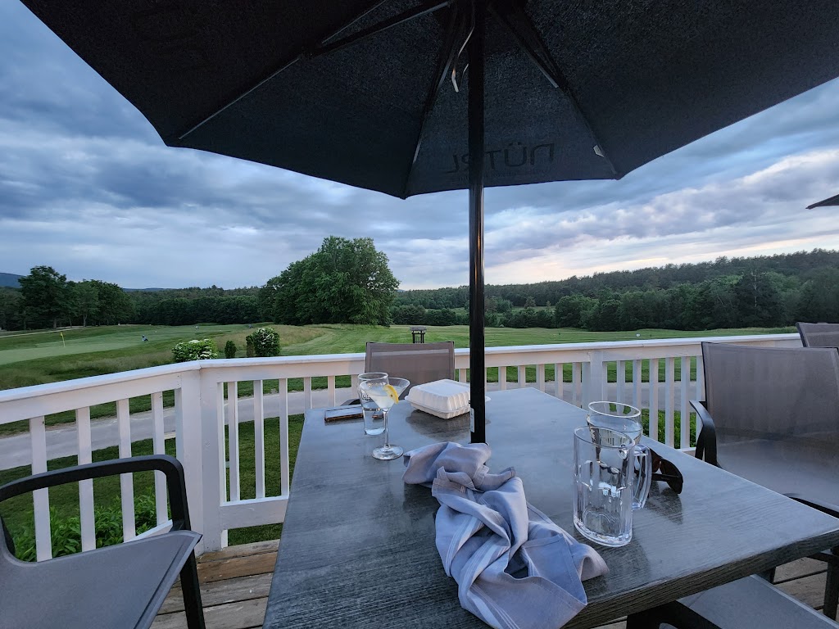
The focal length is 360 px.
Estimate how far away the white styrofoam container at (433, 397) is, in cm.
145.1
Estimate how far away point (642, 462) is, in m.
0.794
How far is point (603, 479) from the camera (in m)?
0.708
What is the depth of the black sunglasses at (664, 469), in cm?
87.0
